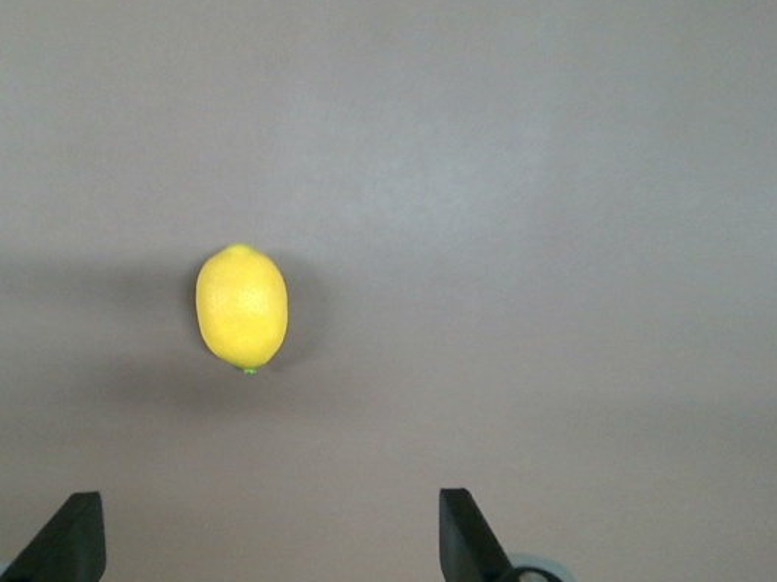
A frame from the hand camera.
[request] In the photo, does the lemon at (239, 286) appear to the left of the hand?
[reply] Yes.
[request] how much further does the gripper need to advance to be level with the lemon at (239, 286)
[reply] About 202 mm.
